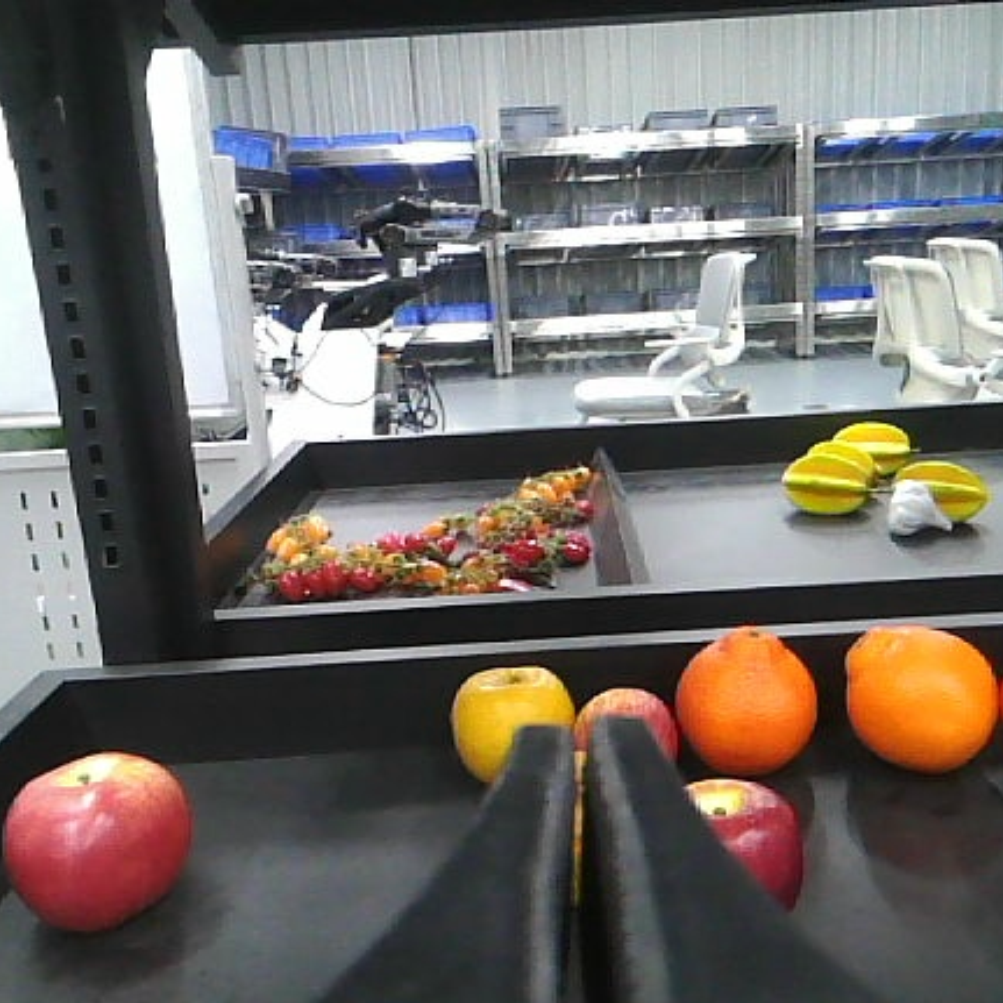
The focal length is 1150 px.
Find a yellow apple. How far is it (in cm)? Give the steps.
Position in the image: (501, 699)
Edges: (456, 745), (556, 676)
Size in pixels = √((556 - 456)² + (745 - 676)²) = 121 px
Physical size ≈ 7.7 cm
Depth = focal length · physical size / size in pixels = 1150 · 7.7 / 121 = 73.2 cm
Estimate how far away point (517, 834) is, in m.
0.091
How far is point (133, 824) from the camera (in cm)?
59.8
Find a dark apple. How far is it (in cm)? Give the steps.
Position in the image: (750, 815)
Edges: (713, 777), (801, 872)
Size in pixels = √((801 - 713)² + (872 - 777)²) = 129 px
Physical size ≈ 6.5 cm
Depth = focal length · physical size / size in pixels = 1150 · 6.5 / 129 = 57.9 cm
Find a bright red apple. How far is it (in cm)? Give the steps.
Position in the image: (98, 831)
Edges: (66, 764), (131, 915)
Size in pixels = √((131 - 66)² + (915 - 764)²) = 164 px
Physical size ≈ 8.6 cm
Depth = focal length · physical size / size in pixels = 1150 · 8.6 / 164 = 60.3 cm
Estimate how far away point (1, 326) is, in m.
1.483
